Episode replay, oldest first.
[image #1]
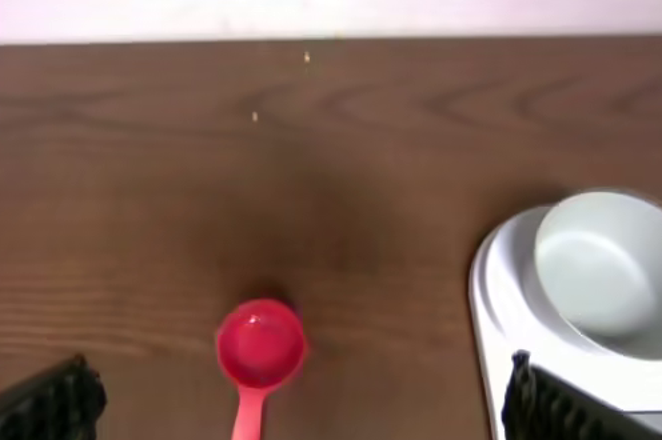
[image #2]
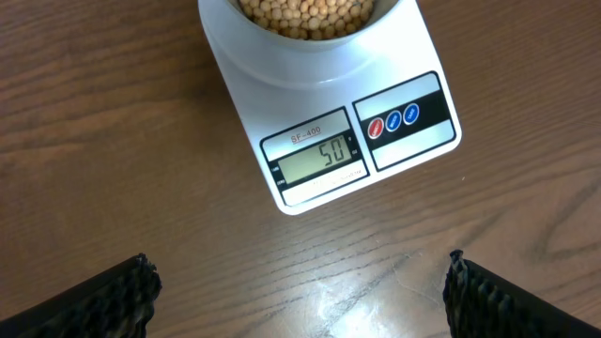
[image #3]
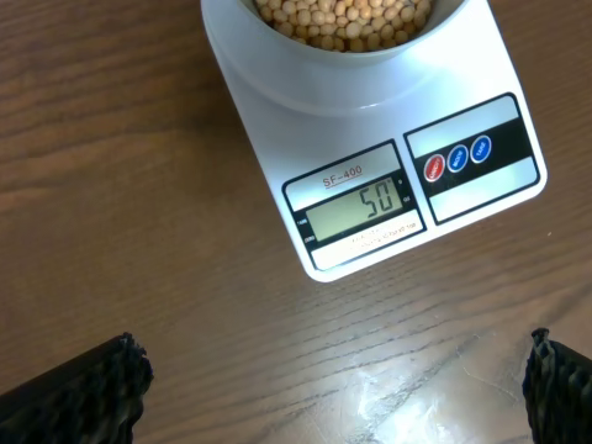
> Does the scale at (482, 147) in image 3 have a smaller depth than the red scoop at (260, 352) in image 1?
yes
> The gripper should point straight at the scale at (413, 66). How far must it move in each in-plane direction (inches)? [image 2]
3.2 inches to the right / 1.7 inches up
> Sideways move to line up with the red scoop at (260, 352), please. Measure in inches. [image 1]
1.3 inches to the left
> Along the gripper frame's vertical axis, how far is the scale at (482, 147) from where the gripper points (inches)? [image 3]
0.4 inches up
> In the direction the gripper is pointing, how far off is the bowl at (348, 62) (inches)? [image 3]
~5.0 inches
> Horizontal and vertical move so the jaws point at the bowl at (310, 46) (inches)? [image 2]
0.2 inches to the right / 2.3 inches up
